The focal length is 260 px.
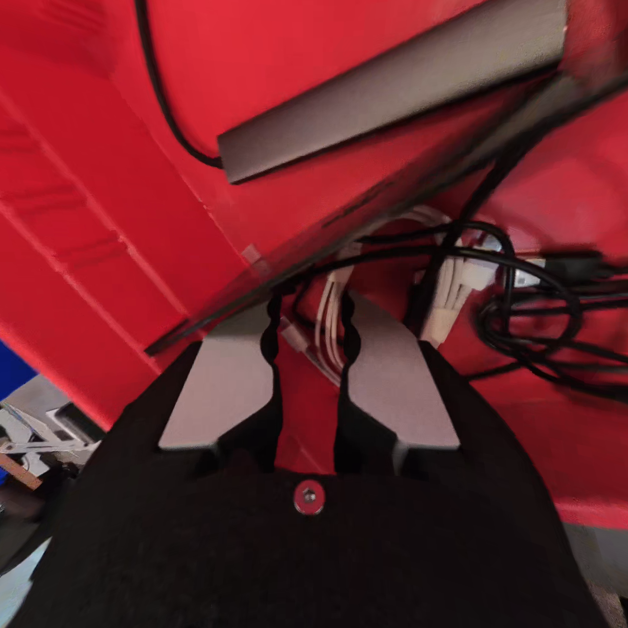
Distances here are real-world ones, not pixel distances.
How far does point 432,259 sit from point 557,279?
39 mm

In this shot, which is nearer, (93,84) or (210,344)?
(210,344)

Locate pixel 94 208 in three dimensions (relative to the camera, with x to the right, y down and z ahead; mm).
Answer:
(-93, -45, 112)

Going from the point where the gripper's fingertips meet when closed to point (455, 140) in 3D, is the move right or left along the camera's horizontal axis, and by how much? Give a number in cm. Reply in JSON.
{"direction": "right", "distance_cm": 4.7}

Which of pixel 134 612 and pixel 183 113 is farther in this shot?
pixel 183 113

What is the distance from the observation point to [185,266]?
13.4cm

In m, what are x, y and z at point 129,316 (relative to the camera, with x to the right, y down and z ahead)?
(-0.078, 0.001, 0.111)

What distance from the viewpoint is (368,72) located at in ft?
0.288

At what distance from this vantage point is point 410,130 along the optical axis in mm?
99

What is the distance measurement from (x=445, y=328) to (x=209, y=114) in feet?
0.494

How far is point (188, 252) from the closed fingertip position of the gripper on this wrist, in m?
0.068

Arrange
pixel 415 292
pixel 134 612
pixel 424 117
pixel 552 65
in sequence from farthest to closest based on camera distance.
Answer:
pixel 415 292, pixel 424 117, pixel 552 65, pixel 134 612

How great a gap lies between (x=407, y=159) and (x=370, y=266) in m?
0.048

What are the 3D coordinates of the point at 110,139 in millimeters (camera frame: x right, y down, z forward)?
(-95, -81, 122)

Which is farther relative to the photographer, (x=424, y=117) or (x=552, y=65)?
(x=424, y=117)

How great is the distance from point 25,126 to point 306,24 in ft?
0.371

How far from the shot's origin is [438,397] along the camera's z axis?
73 millimetres

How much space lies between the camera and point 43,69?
0.359 feet

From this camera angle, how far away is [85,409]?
0.096 metres

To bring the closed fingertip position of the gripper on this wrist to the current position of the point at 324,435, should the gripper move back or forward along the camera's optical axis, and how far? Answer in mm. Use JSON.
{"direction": "forward", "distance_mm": 28}

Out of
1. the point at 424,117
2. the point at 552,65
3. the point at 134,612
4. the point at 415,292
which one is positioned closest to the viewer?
the point at 134,612

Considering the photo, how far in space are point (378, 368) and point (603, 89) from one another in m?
0.069

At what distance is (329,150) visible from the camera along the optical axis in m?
0.107

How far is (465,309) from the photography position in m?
0.126

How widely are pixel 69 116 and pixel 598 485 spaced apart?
26.2 cm

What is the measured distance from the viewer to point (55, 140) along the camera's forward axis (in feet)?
0.350

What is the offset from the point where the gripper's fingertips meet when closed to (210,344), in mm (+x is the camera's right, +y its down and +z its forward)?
(-35, 20, -51)
